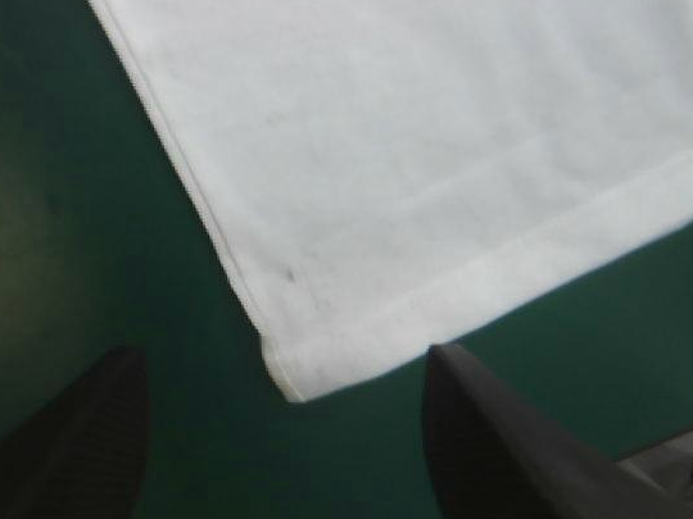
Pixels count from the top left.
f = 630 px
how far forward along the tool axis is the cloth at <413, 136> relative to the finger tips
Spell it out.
Nine centimetres
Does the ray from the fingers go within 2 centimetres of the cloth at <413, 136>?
No
